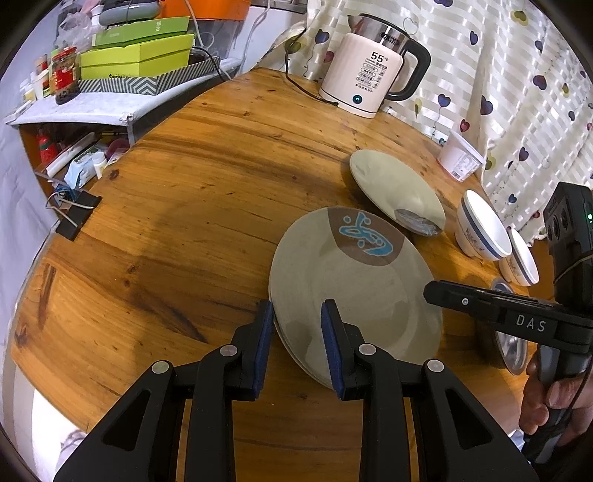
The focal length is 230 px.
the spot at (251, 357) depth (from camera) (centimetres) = 7.5
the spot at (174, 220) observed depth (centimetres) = 16.5
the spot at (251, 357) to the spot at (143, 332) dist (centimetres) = 9.2
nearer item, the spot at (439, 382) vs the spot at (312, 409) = spot at (439, 382)
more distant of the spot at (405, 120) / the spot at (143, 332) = spot at (405, 120)
